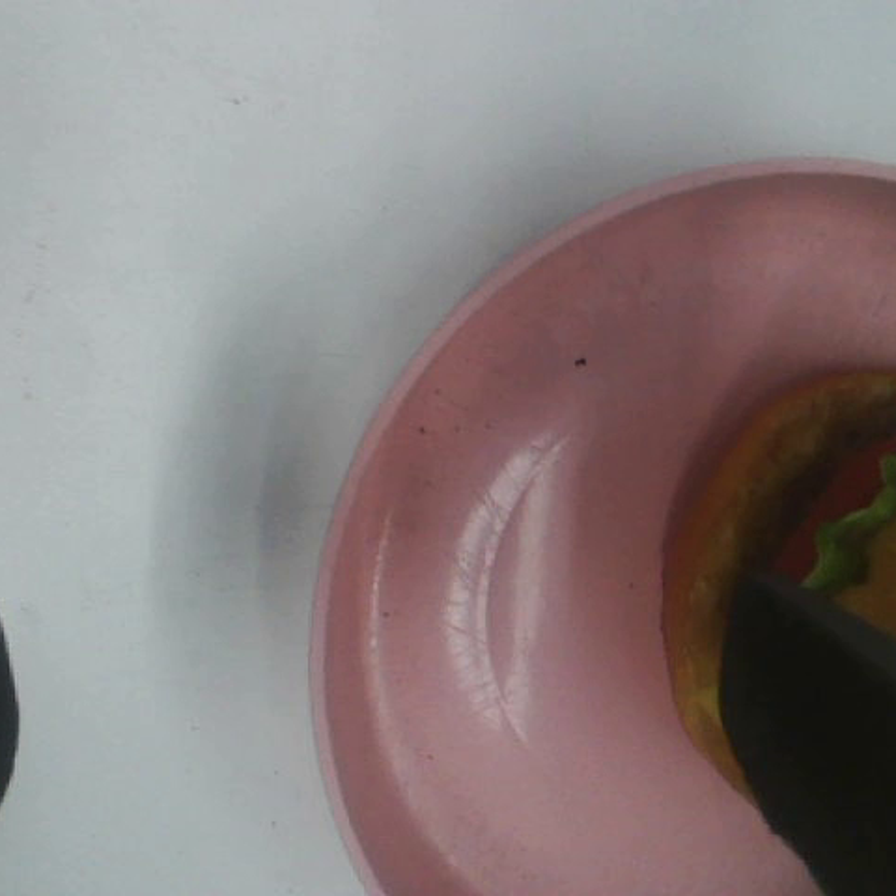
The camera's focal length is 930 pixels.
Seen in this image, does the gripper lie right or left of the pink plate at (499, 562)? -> left
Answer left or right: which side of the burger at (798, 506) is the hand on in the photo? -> left
